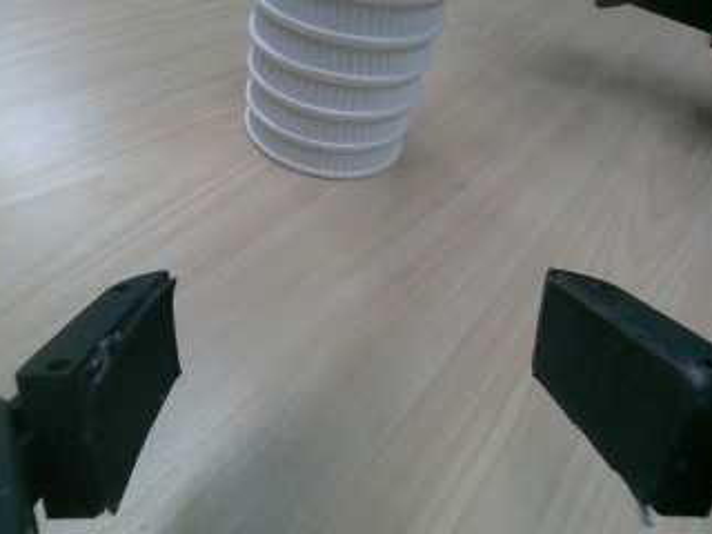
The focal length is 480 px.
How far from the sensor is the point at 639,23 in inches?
17.96

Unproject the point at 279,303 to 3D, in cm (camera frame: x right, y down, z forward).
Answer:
(-2.7, 1.3, 16.7)

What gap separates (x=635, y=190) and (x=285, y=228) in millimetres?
189

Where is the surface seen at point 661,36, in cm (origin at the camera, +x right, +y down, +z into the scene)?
(26.2, -19.9, 44.1)

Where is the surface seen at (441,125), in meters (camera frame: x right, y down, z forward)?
(0.046, -0.077, 0.268)

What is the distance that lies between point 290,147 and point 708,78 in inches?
14.25

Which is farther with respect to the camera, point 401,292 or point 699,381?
point 401,292

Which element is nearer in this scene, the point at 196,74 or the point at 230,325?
the point at 230,325

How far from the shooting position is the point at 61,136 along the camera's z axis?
199mm

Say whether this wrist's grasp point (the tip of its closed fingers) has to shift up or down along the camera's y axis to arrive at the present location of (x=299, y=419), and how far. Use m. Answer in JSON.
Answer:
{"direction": "down", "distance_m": 0.037}

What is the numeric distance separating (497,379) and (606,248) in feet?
0.326

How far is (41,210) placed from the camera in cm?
17.0

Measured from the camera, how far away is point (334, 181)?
0.217 meters

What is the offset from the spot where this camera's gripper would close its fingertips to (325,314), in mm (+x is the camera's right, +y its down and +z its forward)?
(-9, 9, 55)

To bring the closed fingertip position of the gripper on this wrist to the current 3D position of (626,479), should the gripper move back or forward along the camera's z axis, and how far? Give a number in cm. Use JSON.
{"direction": "back", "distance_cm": 3.6}

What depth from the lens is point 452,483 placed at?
14.0 cm

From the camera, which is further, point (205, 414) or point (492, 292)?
point (492, 292)

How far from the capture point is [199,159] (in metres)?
0.209

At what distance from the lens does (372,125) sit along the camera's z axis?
0.668 feet

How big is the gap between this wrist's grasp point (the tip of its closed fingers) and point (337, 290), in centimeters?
6.3

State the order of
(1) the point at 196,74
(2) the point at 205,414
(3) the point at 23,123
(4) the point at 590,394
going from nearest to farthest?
1. (4) the point at 590,394
2. (2) the point at 205,414
3. (3) the point at 23,123
4. (1) the point at 196,74

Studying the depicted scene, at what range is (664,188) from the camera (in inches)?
10.72

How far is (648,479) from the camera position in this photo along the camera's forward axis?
7.3cm

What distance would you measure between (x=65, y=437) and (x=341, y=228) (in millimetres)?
148

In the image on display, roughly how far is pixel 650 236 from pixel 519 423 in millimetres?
135

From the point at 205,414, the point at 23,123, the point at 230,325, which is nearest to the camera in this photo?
the point at 205,414
